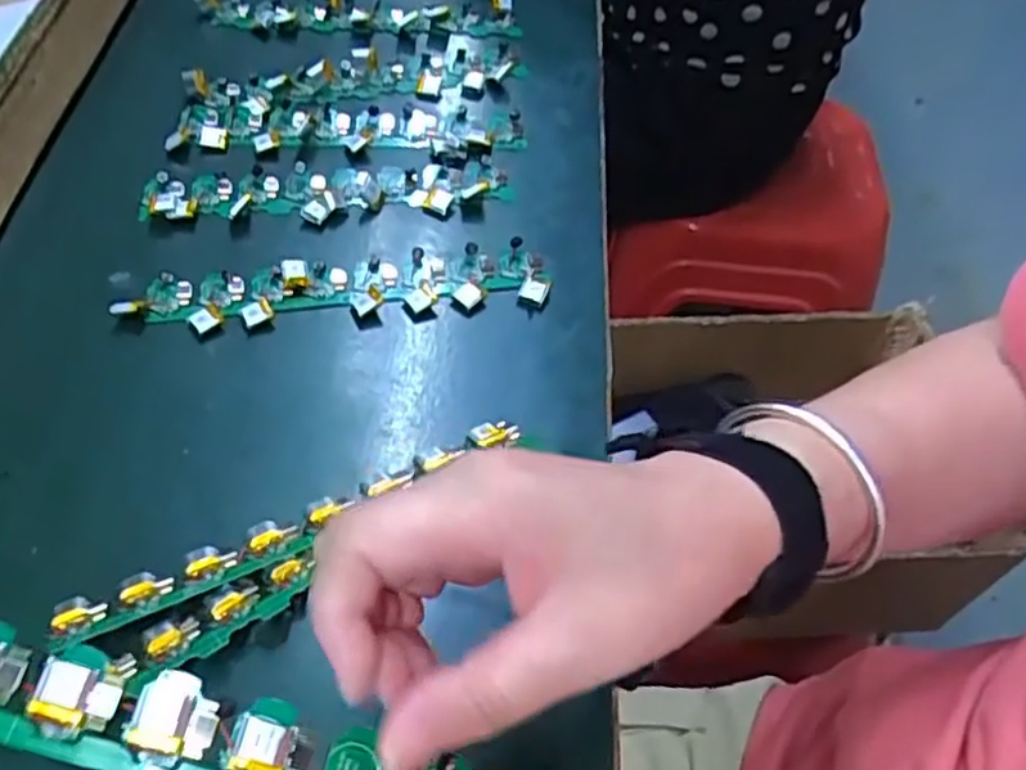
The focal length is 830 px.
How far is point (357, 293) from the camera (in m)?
0.446
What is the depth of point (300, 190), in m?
0.490
